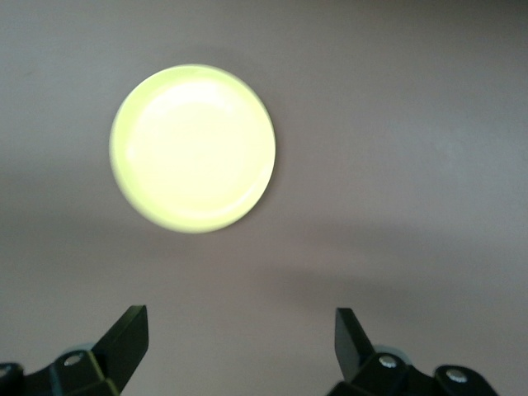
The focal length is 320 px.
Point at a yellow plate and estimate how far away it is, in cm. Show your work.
Location: (193, 138)
Edge pixels: (155, 223), (229, 74)
Size in the image = √((229 - 155)² + (223 - 74)²) = 166 px
Actual size ≈ 19.4 cm
Depth = focal length × actual size / size in the image = 320 × 19.4 / 166 = 37.4 cm
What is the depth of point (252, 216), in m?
0.385
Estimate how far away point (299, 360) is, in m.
0.406
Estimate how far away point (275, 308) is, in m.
0.399
